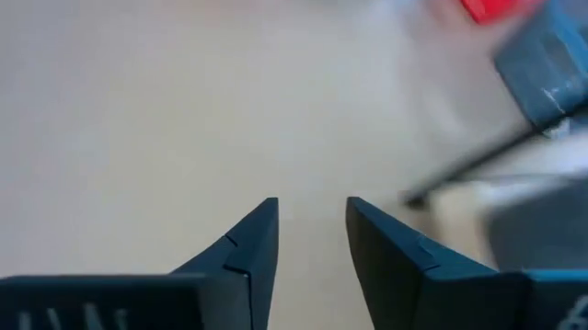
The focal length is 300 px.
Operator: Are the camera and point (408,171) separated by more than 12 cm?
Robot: yes
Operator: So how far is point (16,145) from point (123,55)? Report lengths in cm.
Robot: About 11.3 cm.
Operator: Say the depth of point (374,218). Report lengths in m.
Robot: I'd say 0.085 m.
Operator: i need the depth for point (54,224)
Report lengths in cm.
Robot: Maybe 22.0 cm.
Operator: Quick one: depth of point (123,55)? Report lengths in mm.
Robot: 273 mm.
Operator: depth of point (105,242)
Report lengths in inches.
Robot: Looks like 8.7 in.
